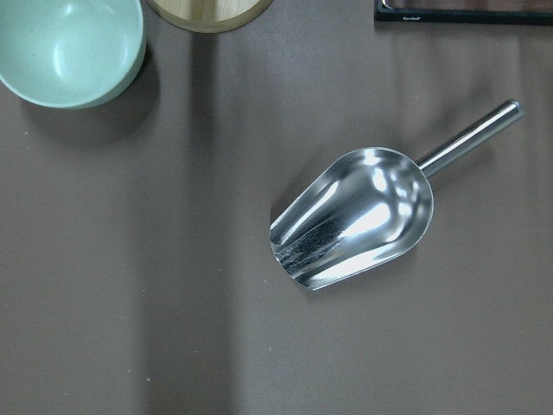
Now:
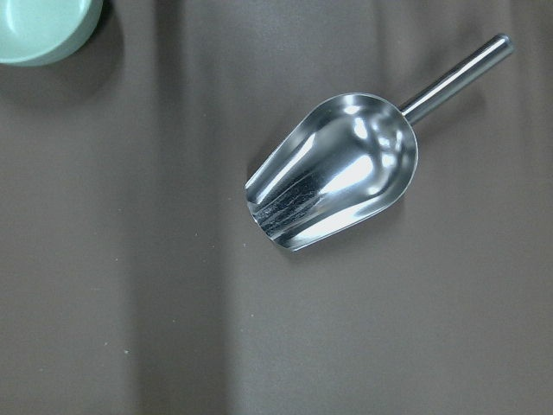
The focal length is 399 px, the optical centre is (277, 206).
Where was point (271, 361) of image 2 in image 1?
[287, 393]
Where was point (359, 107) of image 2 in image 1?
[380, 159]
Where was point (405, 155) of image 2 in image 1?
[421, 205]
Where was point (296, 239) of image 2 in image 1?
[316, 278]
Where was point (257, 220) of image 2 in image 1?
[278, 258]
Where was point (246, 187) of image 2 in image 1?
[271, 228]
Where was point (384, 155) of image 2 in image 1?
[400, 204]
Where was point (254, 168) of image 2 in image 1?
[279, 210]
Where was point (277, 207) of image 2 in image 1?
[299, 248]
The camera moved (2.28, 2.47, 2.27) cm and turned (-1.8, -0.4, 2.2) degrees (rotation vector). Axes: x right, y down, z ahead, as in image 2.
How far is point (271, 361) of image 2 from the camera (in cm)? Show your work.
In image 1: (287, 393)
Lens distortion: small
With the camera's turn undone = (287, 393) rotated by (1.8, 0.4, -2.2) degrees = (296, 377)
Disparity in x = 296 - 271 = 25 px
Pixels from centre = 296 - 277 = 19 px
Depth = (focal length · move right - pixels from centre · move ahead) / disparity = (399 · 2.28 - 19 · 2.27) / 25 = (909.72 - 43.13) / 25 = 866.59 / 25 = 34.7 cm
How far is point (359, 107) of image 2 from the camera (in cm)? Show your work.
In image 1: (380, 159)
Lens distortion: small
With the camera's turn undone = (380, 159) rotated by (1.8, 0.4, -2.2) degrees = (381, 142)
Disparity in y = 142 - 107 = 35 px
Pixels from centre = 142 - 206 = -64 px
Depth = (focal length · move down - pixels from centre · move ahead) / disparity = (399 · 2.47 - (-64) · 2.27) / 35 = (985.53 - (-145.28)) / 35 = 1130.81 / 35 = 32.3 cm
